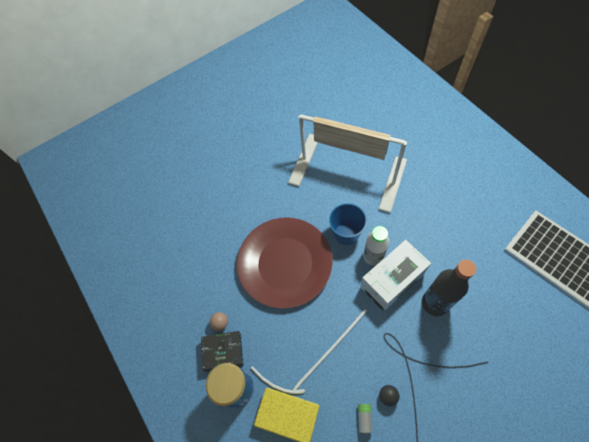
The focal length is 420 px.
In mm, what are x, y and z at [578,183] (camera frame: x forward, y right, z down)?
(1877, 1274, -170)

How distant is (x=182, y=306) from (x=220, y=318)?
113 mm

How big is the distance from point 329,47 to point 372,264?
2.314 ft

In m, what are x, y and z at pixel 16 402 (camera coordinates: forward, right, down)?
(1.639, -1.089, 0.711)

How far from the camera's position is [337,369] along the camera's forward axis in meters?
0.872

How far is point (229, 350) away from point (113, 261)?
376 millimetres

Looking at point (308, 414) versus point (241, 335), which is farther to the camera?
point (241, 335)

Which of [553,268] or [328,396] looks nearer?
[328,396]

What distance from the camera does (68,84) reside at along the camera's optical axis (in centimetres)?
110.5

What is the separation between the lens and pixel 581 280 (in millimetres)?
899

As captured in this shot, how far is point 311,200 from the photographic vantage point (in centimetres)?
104.9

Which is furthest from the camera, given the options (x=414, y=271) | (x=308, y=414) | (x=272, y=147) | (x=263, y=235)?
(x=272, y=147)

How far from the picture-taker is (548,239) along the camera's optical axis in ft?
3.098

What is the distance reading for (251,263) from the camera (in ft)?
3.207

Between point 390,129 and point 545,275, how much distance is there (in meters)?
0.514

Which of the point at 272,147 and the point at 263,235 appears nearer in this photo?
the point at 263,235

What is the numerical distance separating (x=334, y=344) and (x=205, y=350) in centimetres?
27.2

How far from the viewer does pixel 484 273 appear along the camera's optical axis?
938mm

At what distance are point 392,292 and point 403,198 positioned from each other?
10.88 inches

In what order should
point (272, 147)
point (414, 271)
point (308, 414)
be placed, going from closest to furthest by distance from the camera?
point (308, 414)
point (414, 271)
point (272, 147)

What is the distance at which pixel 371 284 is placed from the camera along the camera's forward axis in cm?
86.9

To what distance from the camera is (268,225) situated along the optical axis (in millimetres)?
1008

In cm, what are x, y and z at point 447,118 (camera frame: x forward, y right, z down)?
(112.8, 41.2, -27.7)
